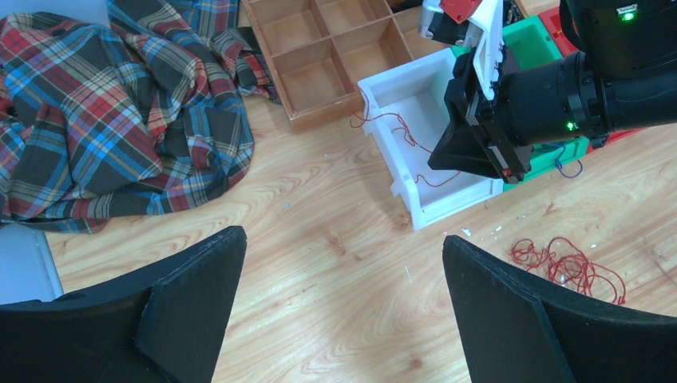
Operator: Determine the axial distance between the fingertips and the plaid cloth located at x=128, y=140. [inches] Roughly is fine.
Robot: 8 inches
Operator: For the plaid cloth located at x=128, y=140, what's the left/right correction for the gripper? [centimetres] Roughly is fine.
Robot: left: 25 centimetres
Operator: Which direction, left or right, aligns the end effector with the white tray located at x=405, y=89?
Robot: right
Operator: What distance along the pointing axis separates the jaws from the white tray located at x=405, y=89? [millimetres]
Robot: 310 millimetres
